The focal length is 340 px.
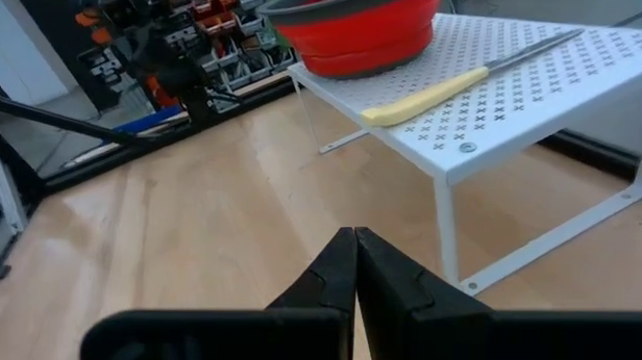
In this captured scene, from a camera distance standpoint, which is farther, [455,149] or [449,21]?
[449,21]

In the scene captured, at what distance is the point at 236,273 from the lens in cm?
36.4

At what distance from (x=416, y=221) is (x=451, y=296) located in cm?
30.1

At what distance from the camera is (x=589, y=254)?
0.883 feet

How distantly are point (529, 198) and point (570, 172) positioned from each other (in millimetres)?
59

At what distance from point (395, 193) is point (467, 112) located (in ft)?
0.582

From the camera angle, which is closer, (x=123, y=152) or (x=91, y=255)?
(x=91, y=255)

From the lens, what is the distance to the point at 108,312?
0.368 meters

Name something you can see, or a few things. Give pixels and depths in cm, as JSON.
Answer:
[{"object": "stand", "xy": [505, 88], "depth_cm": 24.5}, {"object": "yellow handle", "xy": [427, 98], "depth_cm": 24.6}]

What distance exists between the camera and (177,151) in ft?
2.245

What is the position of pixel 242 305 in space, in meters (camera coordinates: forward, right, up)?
(0.327, -0.077, -0.123)

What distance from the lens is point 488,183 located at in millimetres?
368

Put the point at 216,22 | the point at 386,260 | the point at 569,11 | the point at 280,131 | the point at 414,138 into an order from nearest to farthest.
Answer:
the point at 386,260 → the point at 414,138 → the point at 280,131 → the point at 216,22 → the point at 569,11

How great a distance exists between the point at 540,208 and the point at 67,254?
2.003ft

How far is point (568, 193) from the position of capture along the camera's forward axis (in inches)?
12.85

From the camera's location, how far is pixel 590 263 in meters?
0.263

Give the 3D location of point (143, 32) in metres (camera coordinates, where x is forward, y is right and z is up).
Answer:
(0.500, -0.266, 0.220)

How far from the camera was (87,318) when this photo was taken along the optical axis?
0.370 meters
